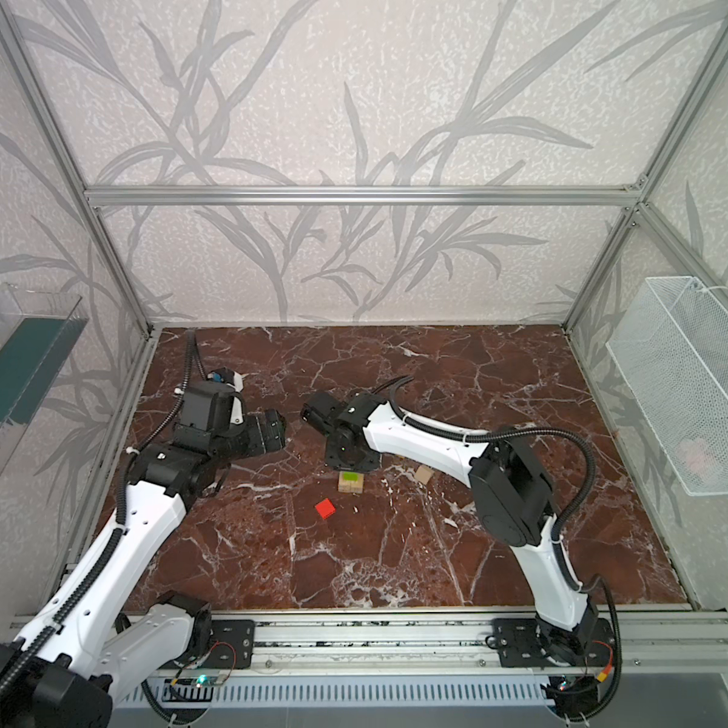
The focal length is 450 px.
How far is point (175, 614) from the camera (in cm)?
62.7
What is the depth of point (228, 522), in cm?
89.1
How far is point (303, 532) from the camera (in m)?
0.878
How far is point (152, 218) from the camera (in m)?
1.025
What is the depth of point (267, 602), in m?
0.800
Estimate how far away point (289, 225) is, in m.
1.053
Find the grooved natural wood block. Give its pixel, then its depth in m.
(347, 481), 0.913 m
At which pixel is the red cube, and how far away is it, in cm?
(325, 507), 90.4 cm
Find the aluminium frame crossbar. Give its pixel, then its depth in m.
(94, 196), 0.956 m
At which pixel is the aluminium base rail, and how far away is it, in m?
(383, 641), 0.766 m
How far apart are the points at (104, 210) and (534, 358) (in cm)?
110.8
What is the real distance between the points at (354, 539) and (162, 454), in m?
0.470
